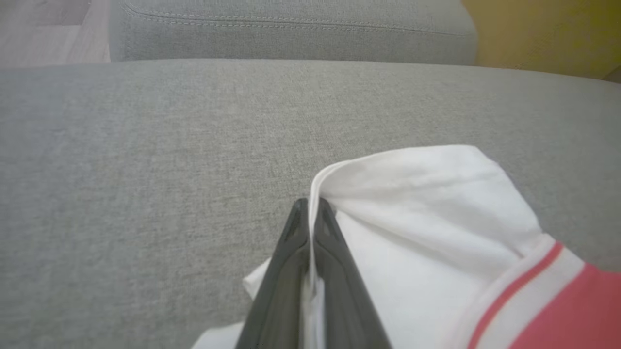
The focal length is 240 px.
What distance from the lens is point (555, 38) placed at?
35.0 cm

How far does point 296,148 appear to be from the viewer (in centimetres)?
12.4

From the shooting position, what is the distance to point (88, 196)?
0.307 ft

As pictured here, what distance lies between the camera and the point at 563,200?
13.3 centimetres

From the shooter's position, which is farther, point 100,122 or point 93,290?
point 100,122

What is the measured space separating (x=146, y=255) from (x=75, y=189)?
0.045 metres

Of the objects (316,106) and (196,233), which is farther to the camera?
(316,106)

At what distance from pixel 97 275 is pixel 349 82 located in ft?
0.577

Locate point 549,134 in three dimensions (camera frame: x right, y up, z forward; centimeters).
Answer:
(17.9, 3.8, 17.0)

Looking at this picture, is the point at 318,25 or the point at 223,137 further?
the point at 318,25

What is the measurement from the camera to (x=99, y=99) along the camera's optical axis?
0.410ft

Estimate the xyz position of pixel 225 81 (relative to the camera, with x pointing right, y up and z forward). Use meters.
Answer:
(-0.054, 0.066, 0.150)

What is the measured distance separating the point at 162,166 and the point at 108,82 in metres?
0.078

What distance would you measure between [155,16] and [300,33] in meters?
0.158

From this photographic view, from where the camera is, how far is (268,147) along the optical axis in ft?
0.398

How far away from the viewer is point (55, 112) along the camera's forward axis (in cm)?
11.6

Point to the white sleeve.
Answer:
(427, 213)

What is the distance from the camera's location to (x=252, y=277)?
86 mm
